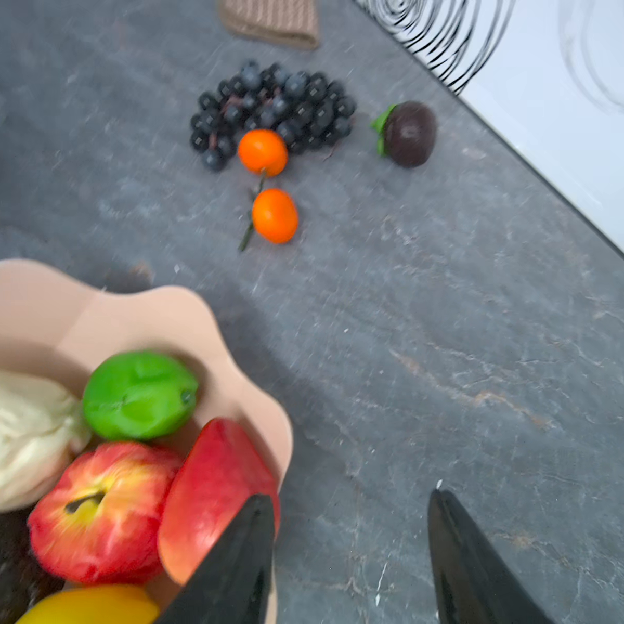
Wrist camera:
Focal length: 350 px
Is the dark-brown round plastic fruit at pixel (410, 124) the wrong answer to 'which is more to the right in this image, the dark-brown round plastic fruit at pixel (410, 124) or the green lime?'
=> no
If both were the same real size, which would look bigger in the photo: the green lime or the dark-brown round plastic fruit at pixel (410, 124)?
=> the green lime
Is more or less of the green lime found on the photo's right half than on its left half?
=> less
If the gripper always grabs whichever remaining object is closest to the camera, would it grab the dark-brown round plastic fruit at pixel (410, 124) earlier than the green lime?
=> no
